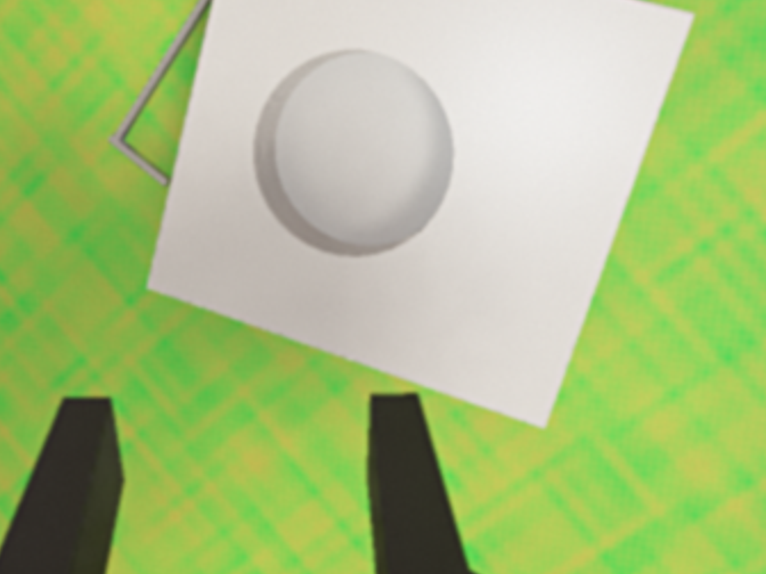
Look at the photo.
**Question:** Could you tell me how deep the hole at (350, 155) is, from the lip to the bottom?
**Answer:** 1.7 cm

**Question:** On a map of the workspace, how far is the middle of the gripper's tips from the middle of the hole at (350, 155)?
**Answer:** 2.8 cm

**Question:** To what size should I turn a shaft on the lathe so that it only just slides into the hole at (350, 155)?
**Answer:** 4.5 cm

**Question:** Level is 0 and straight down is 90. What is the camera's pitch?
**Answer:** 74 deg

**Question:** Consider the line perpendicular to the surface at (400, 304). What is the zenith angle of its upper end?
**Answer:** 0 deg

